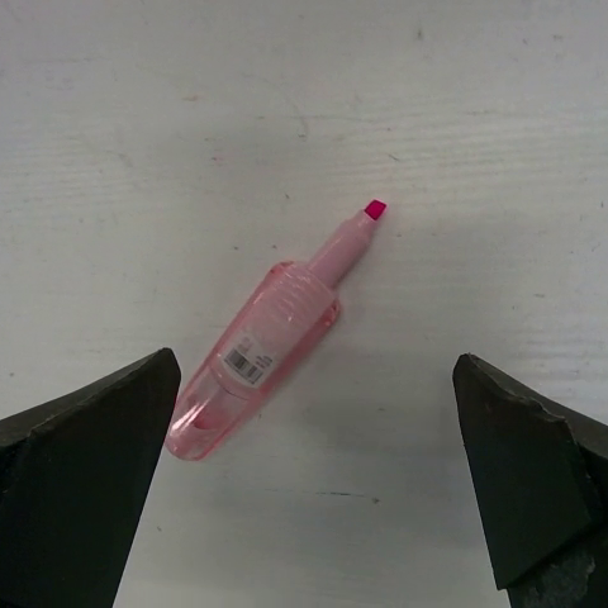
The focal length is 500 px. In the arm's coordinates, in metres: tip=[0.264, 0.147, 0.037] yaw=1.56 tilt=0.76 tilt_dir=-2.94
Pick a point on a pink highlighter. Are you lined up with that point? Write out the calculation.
Pink highlighter: pixel (289, 313)
Going straight down, the gripper lands at: (332, 348)
Error right in the picture ≈ -0.012 m
Error up in the picture ≈ 0.014 m
Picture right, in the arm's axes = (cos(yaw), sin(yaw)) = (cos(1.56), sin(1.56)) = (0.011, 1.000)
Picture up, in the arm's axes = (-sin(yaw), cos(yaw)) = (-1.000, 0.011)
Move = error right × picture right + error up × picture up = -0.012 × (0.011, 1.000) + 0.014 × (-1.000, 0.011) = (-0.014, -0.012) m
Goal = tip + move = (0.264, 0.147) + (-0.014, -0.012) = (0.250, 0.135) m
Length of the move = √((-0.014)² + (-0.012)²) = 0.018 m
Lined up (within 0.02 m)? 0.018 < 0.02, so yes
